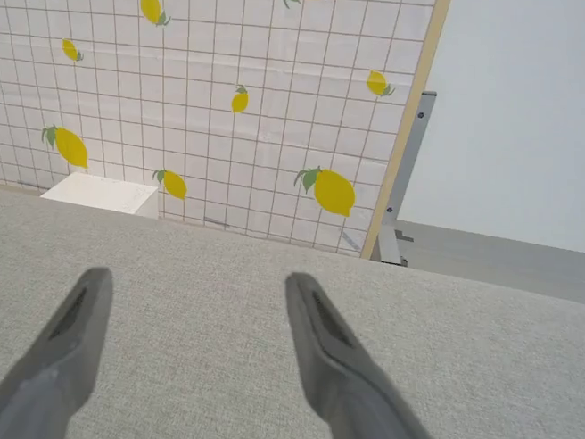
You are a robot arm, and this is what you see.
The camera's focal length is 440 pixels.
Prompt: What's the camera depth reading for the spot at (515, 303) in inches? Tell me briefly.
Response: The spot at (515, 303) lies at roughly 16.1 inches from the camera.

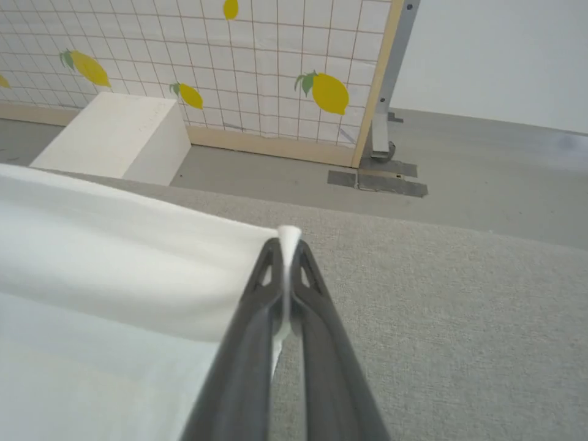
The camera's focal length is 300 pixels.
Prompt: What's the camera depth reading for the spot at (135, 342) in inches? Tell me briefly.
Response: The spot at (135, 342) lies at roughly 7.3 inches from the camera.

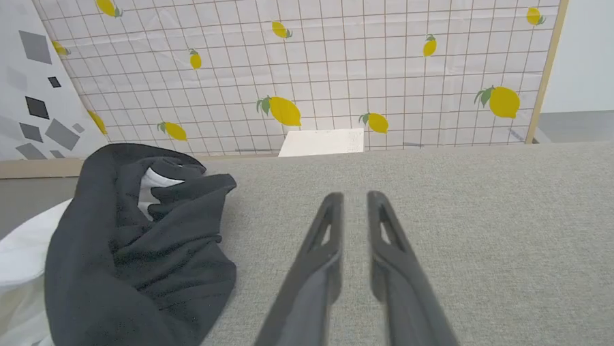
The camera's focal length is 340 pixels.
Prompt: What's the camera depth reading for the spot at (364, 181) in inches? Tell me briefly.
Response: The spot at (364, 181) lies at roughly 14.9 inches from the camera.

